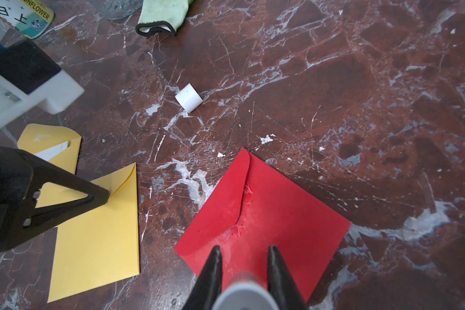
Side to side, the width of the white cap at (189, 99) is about 2.2 cm.
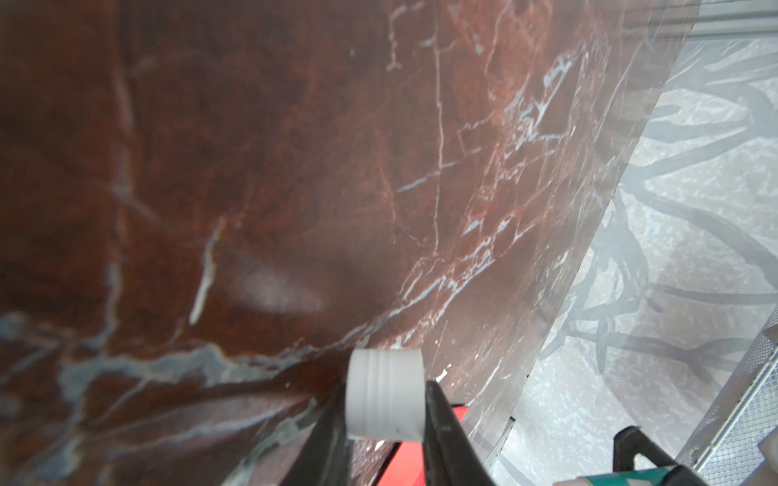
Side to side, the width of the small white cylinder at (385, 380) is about 2.2 cm.
